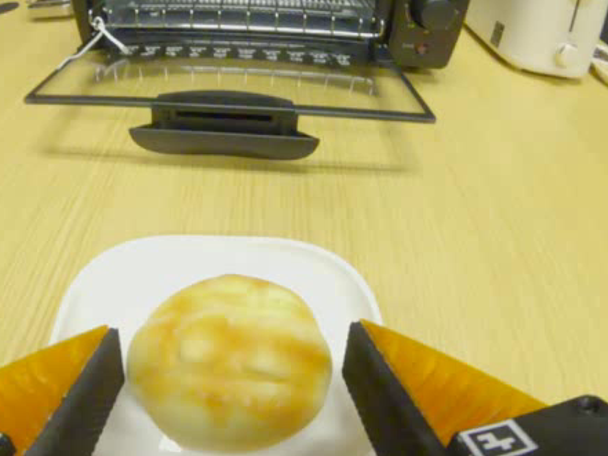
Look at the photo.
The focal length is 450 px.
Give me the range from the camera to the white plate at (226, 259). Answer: About 21.3 centimetres.
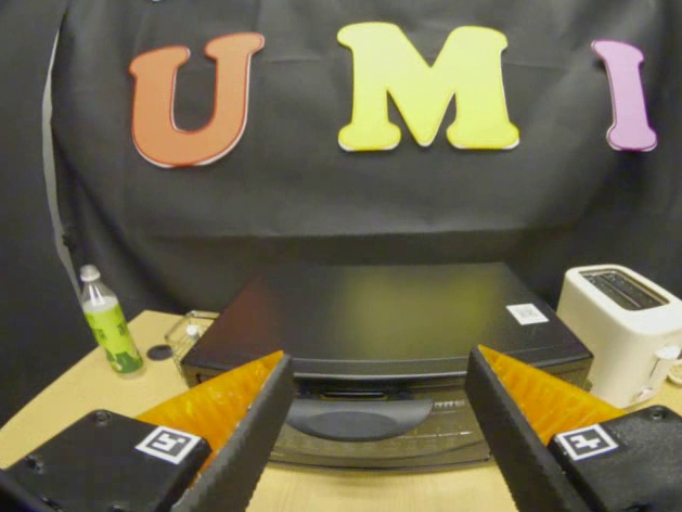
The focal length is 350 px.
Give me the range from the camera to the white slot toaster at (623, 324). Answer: About 28.6 centimetres.
